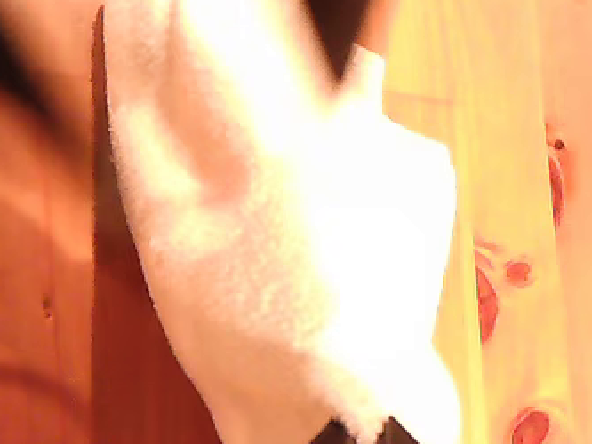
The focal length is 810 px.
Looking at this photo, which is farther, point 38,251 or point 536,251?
point 536,251

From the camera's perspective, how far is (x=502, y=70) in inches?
14.55

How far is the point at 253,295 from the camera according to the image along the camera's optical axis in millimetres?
141

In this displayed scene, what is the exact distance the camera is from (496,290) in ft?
1.117

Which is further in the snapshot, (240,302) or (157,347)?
(157,347)

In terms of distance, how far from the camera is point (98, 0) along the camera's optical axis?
29.1 cm

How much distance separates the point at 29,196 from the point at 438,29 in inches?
7.49

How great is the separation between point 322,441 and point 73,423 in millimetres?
160

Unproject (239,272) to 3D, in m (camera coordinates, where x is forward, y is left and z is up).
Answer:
(0.144, 0.010, -0.009)

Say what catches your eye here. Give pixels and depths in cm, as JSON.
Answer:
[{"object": "cream terry cloth", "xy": [287, 192], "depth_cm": 15.0}]

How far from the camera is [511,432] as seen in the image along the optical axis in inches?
12.88

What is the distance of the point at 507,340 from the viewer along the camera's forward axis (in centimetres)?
33.7

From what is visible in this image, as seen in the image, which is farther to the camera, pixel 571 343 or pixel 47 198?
pixel 571 343

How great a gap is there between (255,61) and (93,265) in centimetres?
12.8

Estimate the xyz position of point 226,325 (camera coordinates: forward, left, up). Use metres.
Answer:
(0.143, 0.012, -0.018)

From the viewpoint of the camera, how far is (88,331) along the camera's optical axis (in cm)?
26.3

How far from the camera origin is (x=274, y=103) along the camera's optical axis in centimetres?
15.9

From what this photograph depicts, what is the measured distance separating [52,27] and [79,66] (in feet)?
0.049
